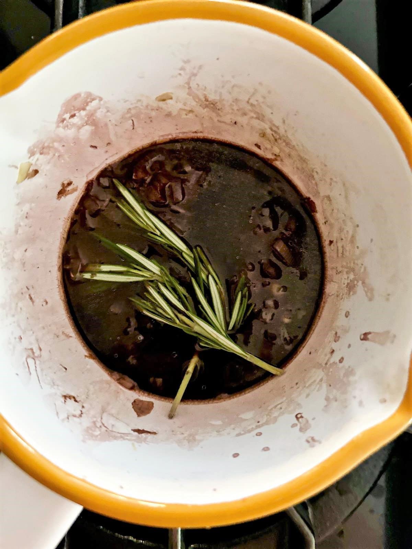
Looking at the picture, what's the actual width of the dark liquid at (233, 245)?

The width across the dark liquid at (233, 245) works out to 4 inches.

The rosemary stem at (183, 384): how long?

The real-world length of the rosemary stem at (183, 384) comes to approximately 1 inch.

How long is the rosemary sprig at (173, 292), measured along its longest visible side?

Physically, the rosemary sprig at (173, 292) is about 4 inches in length.

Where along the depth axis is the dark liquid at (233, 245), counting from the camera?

Seen from the camera, the dark liquid at (233, 245) lies at a depth of 10 inches.

